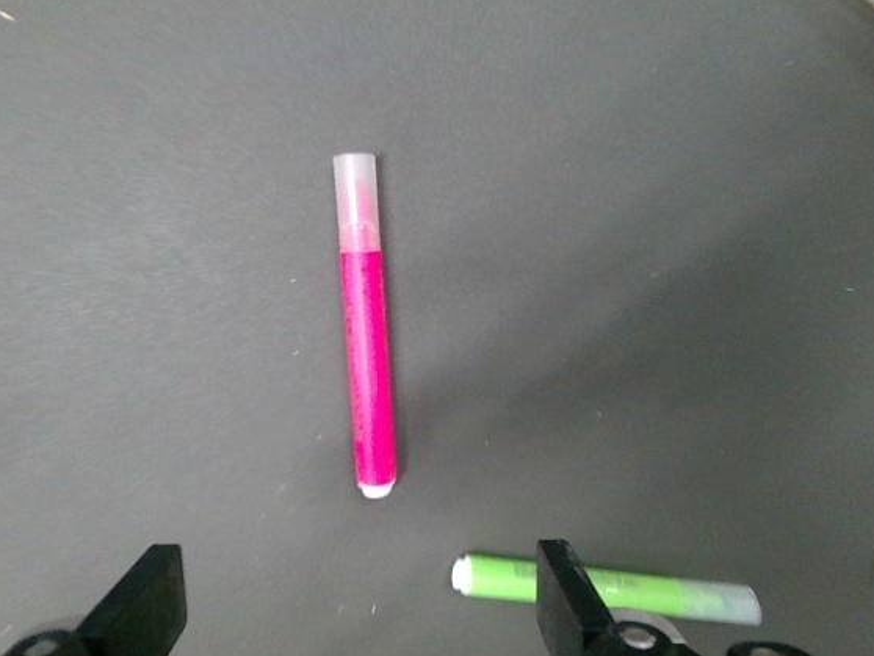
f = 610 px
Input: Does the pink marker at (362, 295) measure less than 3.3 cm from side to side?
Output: Yes
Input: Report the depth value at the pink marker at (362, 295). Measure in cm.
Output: 23 cm
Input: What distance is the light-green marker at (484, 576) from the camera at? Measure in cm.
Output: 26 cm
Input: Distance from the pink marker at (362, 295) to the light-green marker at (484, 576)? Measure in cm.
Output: 13 cm
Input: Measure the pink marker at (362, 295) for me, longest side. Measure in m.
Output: 0.14 m
